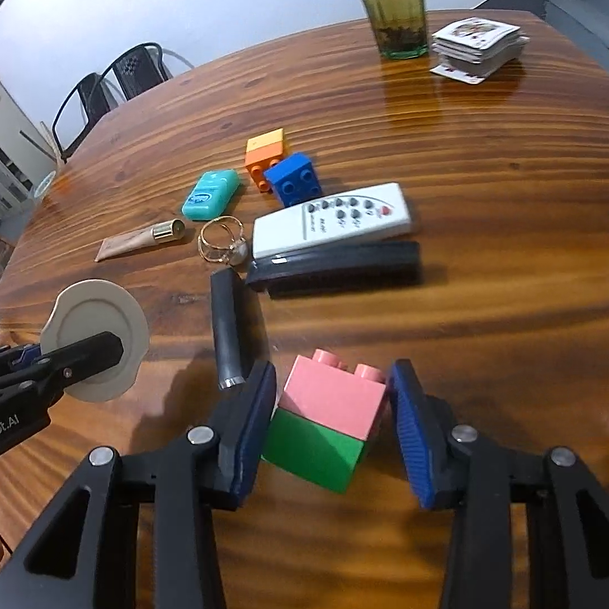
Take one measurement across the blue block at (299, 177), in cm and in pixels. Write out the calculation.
True size ~ 3.4 cm
Endpoints: (270, 188), (315, 172)
Size in the image = sqrt((315 - 270)**2 + (188 - 172)**2) = 48 px
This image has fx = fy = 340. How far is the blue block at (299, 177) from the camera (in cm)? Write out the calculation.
Distance = focal length * true size / size in the image = 340 * 3.4 / 48 = 24.1 cm
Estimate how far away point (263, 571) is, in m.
0.13
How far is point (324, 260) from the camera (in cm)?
18.8
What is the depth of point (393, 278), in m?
0.20
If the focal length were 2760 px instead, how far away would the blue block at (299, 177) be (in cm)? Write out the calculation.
Distance = focal length * true size / size in the image = 2760 * 3.4 / 48 = 195.5 cm
